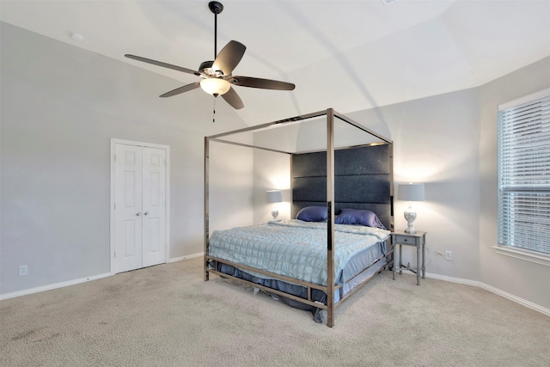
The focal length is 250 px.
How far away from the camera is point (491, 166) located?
325cm

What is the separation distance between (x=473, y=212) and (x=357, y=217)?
4.96ft

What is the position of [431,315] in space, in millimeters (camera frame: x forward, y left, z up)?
(2611, -1608, -1348)

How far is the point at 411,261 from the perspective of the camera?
3.93m

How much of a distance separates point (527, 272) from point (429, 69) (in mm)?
2673

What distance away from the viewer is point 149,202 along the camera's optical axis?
172 inches

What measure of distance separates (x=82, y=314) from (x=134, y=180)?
210 cm

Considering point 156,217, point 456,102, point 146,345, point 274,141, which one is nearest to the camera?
point 146,345

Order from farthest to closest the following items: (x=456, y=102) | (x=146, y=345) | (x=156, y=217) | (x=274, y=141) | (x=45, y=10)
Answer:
(x=274, y=141), (x=156, y=217), (x=456, y=102), (x=45, y=10), (x=146, y=345)

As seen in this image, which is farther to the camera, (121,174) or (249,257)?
(121,174)

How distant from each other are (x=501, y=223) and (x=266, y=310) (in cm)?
304

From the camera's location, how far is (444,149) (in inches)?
144

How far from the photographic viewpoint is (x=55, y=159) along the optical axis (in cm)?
344

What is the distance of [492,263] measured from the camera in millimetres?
3217

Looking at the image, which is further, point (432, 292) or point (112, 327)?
point (432, 292)

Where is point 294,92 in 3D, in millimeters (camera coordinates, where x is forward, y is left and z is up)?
(4617, -351, 1652)

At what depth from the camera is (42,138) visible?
335cm

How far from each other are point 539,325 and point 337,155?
3.22 meters

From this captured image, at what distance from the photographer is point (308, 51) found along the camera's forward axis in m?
3.52

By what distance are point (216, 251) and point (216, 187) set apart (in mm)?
2110

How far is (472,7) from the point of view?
8.25ft

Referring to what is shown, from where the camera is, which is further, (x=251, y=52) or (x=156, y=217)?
(x=156, y=217)

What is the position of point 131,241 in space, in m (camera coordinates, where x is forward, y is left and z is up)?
(4.15, 2.34, -0.95)
